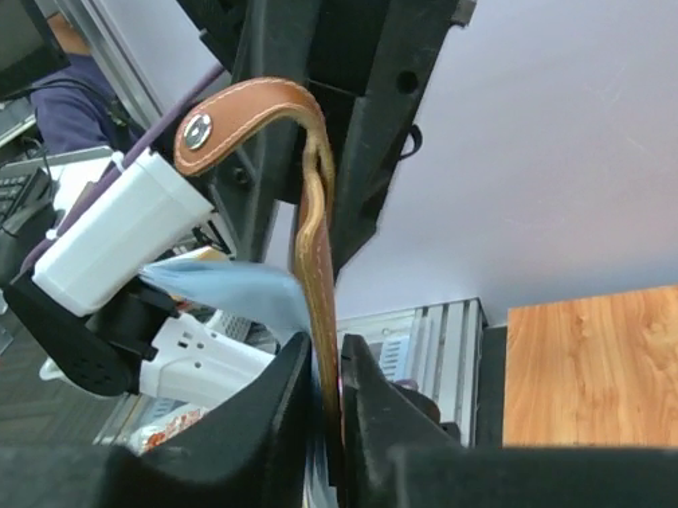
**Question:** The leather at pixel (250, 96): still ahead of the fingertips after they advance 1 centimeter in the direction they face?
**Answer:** yep

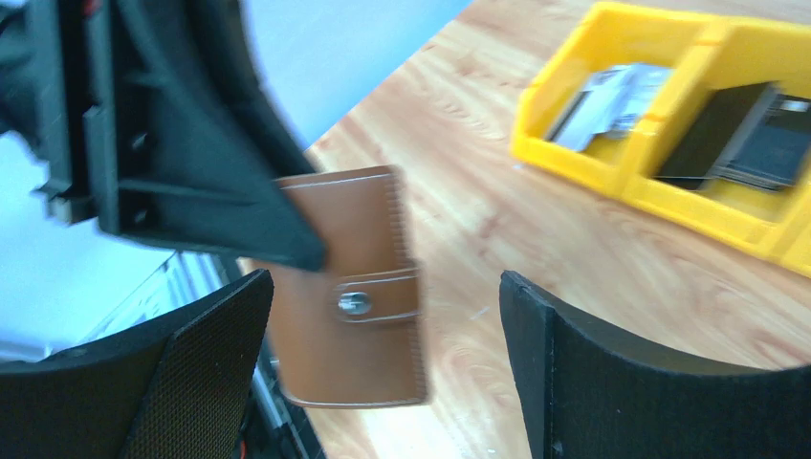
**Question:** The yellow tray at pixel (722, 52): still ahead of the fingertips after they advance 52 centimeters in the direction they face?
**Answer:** nope

